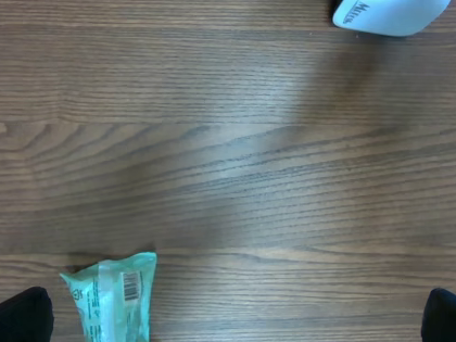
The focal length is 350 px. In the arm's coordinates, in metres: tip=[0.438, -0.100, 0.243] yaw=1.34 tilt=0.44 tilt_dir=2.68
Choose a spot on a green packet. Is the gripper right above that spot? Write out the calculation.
Green packet: pixel (109, 286)
Spot straight below the gripper: (204, 210)
Gap right in the picture: about -0.084 m
Gap up in the picture: about -0.063 m
Picture right, in the arm's axes = (cos(yaw), sin(yaw)) = (cos(1.34), sin(1.34)) = (0.229, 0.973)
Picture up, in the arm's axes = (-sin(yaw), cos(yaw)) = (-0.973, 0.229)
Move = gap right * picture right + gap up * picture up = -0.084 * (0.229, 0.973) + (-0.063) * (-0.973, 0.229) = (0.042, -0.096) m
New position = tip + move = (0.438, -0.100) + (0.042, -0.096) = (0.480, -0.196) m
Length of the move = sqrt(0.042^2 + (-0.096)^2) = 0.105 m
Lined up (within 0.02 m)? 0.105 >= 0.02, so no
